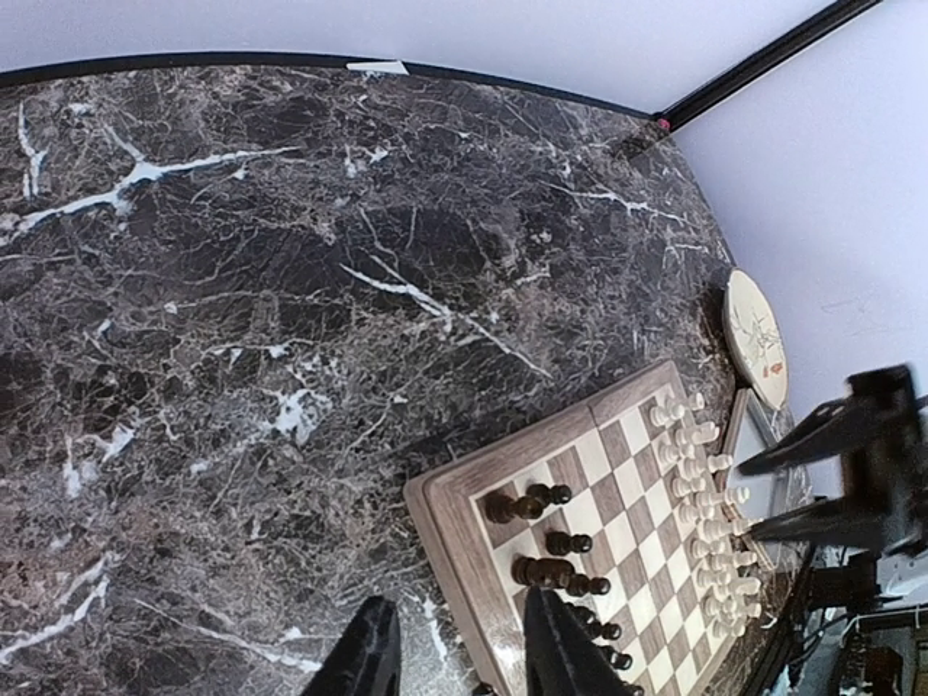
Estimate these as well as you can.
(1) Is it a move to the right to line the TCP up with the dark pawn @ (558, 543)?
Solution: Yes.
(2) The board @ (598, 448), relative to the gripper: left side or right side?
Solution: right
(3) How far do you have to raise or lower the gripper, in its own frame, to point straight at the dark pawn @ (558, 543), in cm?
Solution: down 13.0
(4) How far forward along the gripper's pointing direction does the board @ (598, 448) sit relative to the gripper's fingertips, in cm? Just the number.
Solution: 21.2
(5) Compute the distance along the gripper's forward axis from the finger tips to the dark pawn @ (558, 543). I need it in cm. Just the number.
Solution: 14.4
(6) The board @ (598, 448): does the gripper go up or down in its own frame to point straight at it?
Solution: down
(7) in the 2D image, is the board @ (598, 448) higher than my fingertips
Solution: Yes.
